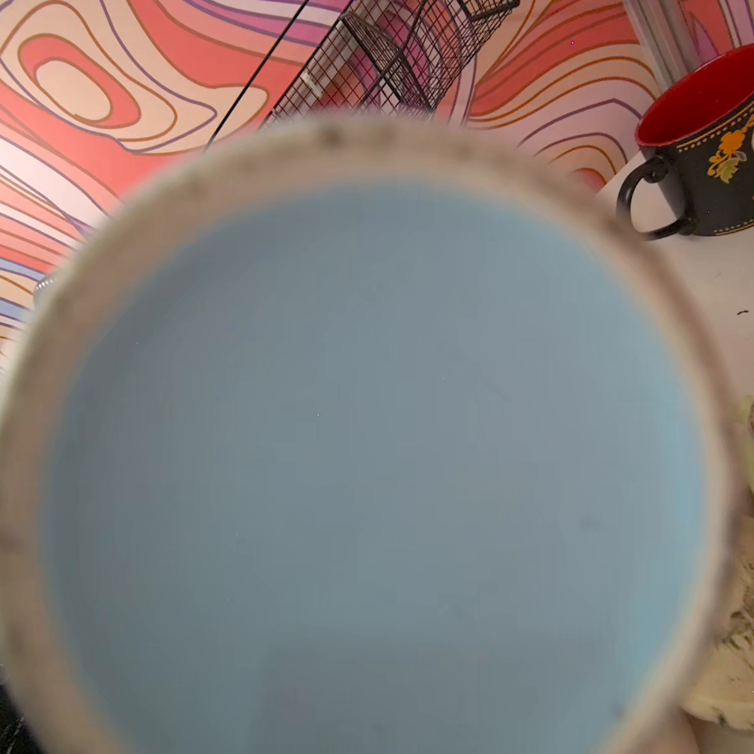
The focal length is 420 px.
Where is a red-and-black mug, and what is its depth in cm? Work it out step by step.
Location: (722, 139)
Edge pixels: (685, 76), (729, 231)
Apparent span = √((729 − 685)² + (231 − 76)²) = 161 px
Real span ≈ 14.9 cm
Distance = focal length × real span / apparent span = 420 × 14.9 / 161 = 38.9 cm
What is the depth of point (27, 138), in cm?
52.9
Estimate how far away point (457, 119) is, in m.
0.594
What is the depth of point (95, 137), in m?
0.538
